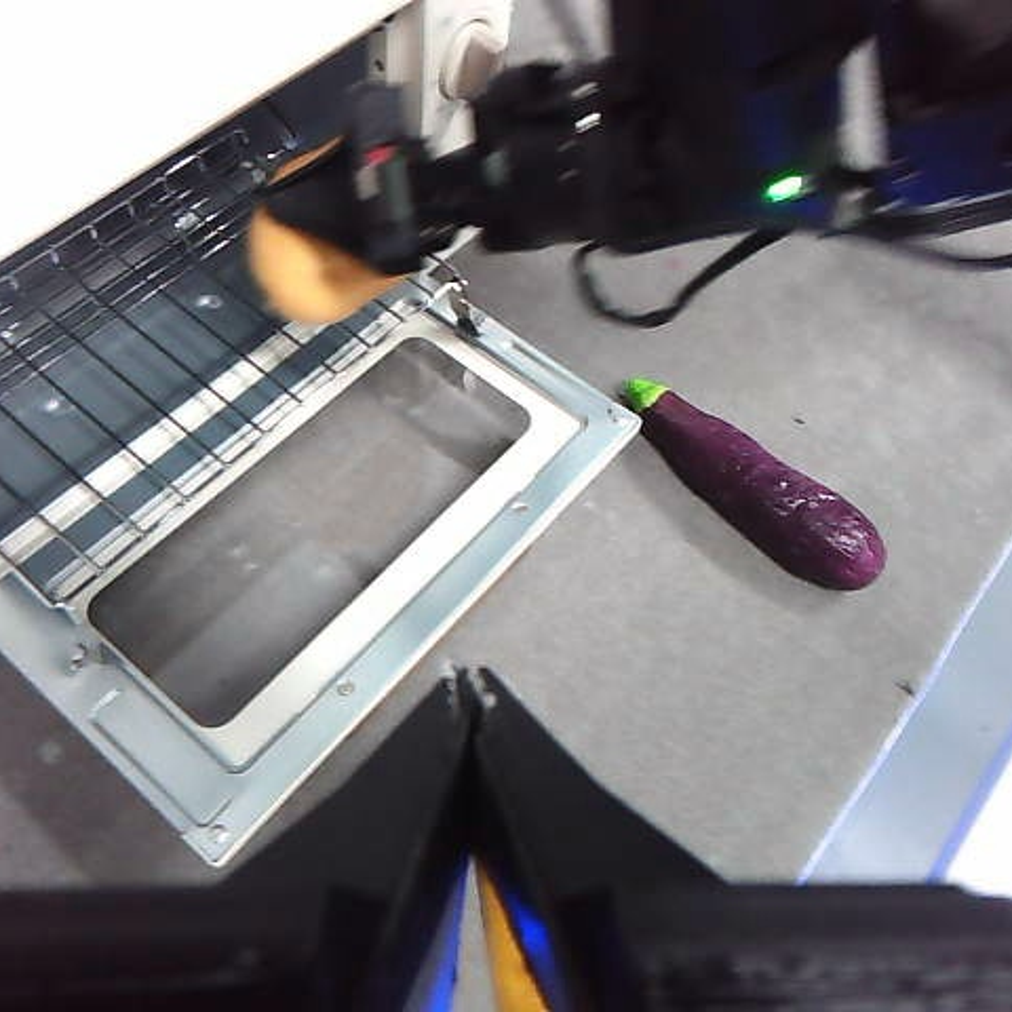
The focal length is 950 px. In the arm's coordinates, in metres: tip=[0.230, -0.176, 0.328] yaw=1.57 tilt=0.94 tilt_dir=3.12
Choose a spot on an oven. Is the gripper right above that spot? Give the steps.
Oven: pixel (95, 485)
Going straight down, the gripper lands: below the picture
Offset right in the picture ≈ -0.170 m
Offset up in the picture ≈ 0.216 m
Picture right, in the arm's axes = (cos(yaw), sin(yaw)) = (cos(1.57), sin(1.57)) = (0.001, 1.000)
Picture up, in the arm's axes = (-sin(yaw), cos(yaw)) = (-1.000, 0.001)
Move = offset right × picture right + offset up × picture up = -0.170 × (0.001, 1.000) + 0.216 × (-1.000, 0.001) = (-0.216, -0.170) m
Goal = tip + move = (0.230, -0.176) + (-0.216, -0.170) = (0.014, -0.346) m
Distance to move = √((-0.216)² + (-0.170)²) = 0.275 m
Lined up (within 0.02 m)? 0.275 ≥ 0.02, so no
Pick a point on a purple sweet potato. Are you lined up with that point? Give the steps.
Purple sweet potato: pixel (760, 485)
Going straight down, the gripper lands: below the picture
Offset right in the picture ≈ 0.156 m
Offset up in the picture ≈ 0.235 m
Picture right, in the arm's axes = (cos(yaw), sin(yaw)) = (cos(1.57), sin(1.57)) = (0.001, 1.000)
Picture up, in the arm's axes = (-sin(yaw), cos(yaw)) = (-1.000, 0.001)
Move = offset right × picture right + offset up × picture up = 0.156 × (0.001, 1.000) + 0.235 × (-1.000, 0.001) = (-0.235, 0.156) m
Goal = tip + move = (0.230, -0.176) + (-0.235, 0.156) = (-0.005, -0.020) m
Distance to move = √((-0.235)² + 0.156²) = 0.282 m
Lined up (within 0.02 m)? 0.282 ≥ 0.02, so no
